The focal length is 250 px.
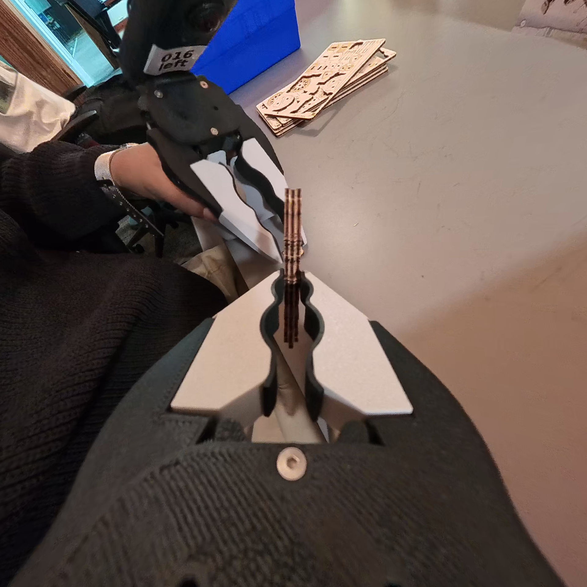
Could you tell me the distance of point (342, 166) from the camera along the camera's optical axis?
0.875 feet

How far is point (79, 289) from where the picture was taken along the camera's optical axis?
217 millimetres

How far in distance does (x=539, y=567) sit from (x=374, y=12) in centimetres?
63.8

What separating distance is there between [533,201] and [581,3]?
22.2 cm

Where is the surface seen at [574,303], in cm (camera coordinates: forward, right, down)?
(14.6, 16.6, 0.6)

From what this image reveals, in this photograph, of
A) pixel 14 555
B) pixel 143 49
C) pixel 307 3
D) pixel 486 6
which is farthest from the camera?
pixel 307 3

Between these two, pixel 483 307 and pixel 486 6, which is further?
pixel 486 6

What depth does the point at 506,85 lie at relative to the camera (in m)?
0.24

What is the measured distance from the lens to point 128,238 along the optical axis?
5.385 ft

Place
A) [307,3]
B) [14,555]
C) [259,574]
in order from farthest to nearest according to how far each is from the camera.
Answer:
[307,3] → [14,555] → [259,574]

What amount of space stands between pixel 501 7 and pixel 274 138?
12.36 inches

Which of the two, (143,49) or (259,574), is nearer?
(259,574)

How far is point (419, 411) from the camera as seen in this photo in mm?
64

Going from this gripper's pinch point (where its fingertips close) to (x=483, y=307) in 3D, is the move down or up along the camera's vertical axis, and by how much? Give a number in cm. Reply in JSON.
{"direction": "down", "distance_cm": 2.3}

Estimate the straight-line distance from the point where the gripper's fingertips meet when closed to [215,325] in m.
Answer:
0.07

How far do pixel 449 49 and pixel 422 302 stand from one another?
339 millimetres

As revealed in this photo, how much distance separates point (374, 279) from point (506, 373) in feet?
0.32

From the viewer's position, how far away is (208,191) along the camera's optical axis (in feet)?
0.61

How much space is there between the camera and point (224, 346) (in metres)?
0.08

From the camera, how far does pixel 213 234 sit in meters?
0.36

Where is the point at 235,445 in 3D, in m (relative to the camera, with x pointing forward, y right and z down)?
(0.053, -0.012, 0.032)

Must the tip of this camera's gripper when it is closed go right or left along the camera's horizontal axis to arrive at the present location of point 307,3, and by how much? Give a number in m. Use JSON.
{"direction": "right", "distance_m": 0.031}

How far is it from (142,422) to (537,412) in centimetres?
18.2

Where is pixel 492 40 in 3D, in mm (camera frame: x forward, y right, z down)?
(279, 225, -287)

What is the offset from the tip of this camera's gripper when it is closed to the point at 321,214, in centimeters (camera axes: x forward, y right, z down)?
(9.2, 2.7, -6.4)

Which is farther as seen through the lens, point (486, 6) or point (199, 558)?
point (486, 6)

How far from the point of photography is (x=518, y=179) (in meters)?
0.19
